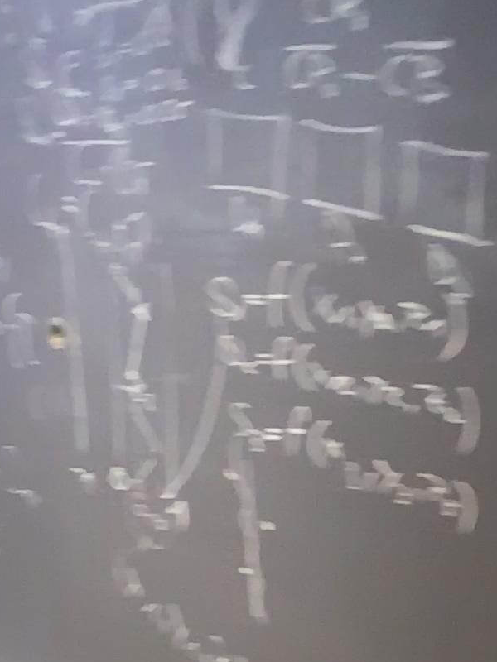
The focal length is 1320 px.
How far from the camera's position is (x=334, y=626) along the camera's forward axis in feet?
5.56

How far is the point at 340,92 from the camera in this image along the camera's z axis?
1.53m

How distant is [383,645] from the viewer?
1.63m

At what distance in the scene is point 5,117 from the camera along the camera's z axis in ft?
7.03

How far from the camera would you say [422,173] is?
57.5 inches

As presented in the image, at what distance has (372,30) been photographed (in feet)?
4.87

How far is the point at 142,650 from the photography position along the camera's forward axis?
81.5 inches

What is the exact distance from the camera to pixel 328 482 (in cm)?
166

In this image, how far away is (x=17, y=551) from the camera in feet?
7.84

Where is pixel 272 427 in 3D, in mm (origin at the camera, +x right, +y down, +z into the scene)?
(32, 126, 1728)

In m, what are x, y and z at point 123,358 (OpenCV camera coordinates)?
(-0.19, 0.04, 1.97)

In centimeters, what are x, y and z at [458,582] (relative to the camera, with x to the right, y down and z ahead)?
(24, 29, 152)
